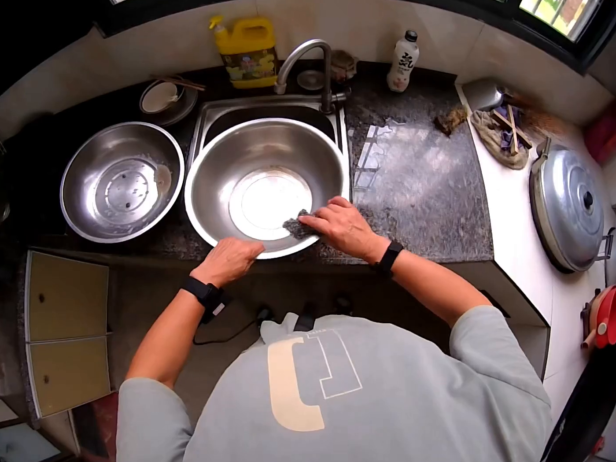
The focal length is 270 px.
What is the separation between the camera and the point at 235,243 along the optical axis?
1.465 ft

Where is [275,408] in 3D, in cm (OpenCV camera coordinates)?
(-2.3, 14.7, 18.8)

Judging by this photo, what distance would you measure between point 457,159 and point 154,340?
0.775 m

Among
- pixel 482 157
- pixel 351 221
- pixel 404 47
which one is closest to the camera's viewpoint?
pixel 351 221

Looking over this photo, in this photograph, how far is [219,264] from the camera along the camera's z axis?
1.358 ft

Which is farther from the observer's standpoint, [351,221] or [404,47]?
[404,47]

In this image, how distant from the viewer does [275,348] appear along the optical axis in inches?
10.47

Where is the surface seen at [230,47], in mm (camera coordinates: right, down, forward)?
(-171, -433, 514)

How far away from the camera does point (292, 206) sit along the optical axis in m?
0.611

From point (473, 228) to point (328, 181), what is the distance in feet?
1.285

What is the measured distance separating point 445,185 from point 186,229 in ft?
2.117

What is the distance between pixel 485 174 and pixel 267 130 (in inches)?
23.19

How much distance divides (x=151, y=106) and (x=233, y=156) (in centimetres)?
31.7

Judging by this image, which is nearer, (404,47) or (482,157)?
(404,47)

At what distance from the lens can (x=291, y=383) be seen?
0.712 ft

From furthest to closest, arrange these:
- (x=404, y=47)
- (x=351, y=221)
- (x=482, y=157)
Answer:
(x=482, y=157), (x=404, y=47), (x=351, y=221)

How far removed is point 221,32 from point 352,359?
68.9cm

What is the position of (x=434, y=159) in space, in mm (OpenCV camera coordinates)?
(334, -183, 636)

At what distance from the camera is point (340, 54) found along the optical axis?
60.6cm

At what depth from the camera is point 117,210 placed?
560mm

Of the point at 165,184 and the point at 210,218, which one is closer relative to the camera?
the point at 210,218

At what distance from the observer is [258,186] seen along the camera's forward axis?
636mm

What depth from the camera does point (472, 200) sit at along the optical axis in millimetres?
613
